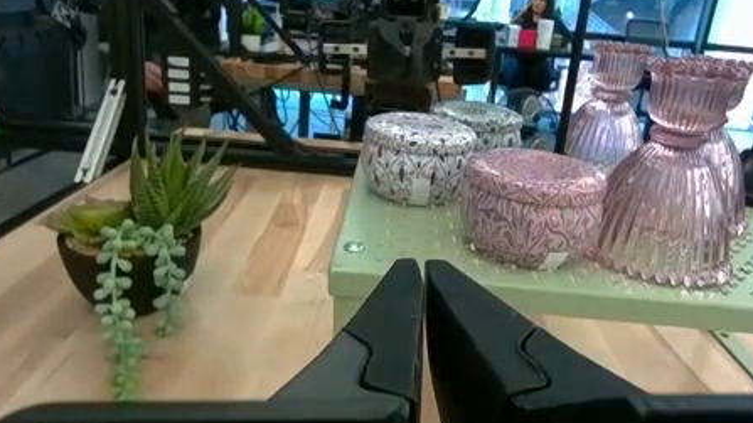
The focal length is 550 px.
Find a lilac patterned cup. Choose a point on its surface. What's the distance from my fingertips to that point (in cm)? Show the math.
Where the fingertips would meet: at (433, 289), depth ≈ 10.9 cm
Lilac patterned cup: at (531, 192), depth ≈ 22.1 cm
Forward = object depth - fingertip depth = 22.1 - 10.9 = 11.2 cm
Right of the fingertips ≈ 5.0 cm
Down from the fingertips ≈ -2.0 cm
Total distance = √(forward² + right² + down²) = √(11.2² + 5.0² + (-2.0)²) = 12.4 cm
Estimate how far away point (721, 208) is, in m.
0.238
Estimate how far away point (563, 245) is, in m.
0.227
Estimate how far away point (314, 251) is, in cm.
53.7
